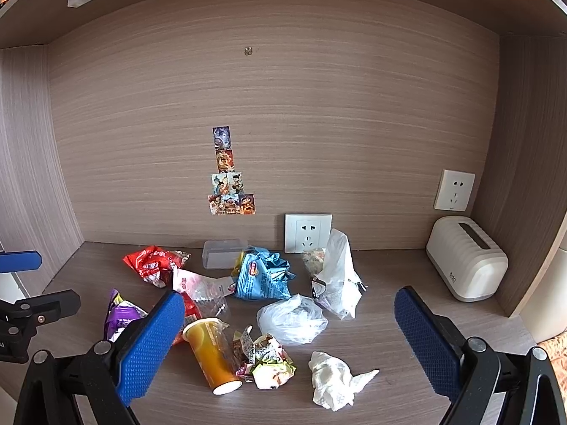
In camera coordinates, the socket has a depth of 481 mm.
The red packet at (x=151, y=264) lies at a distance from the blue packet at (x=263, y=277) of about 190 mm.
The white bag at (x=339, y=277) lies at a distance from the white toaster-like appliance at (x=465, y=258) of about 226 mm.
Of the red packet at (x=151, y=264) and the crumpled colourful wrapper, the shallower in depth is the crumpled colourful wrapper.
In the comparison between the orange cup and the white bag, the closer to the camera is the orange cup.
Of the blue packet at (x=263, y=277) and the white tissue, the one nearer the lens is the white tissue.
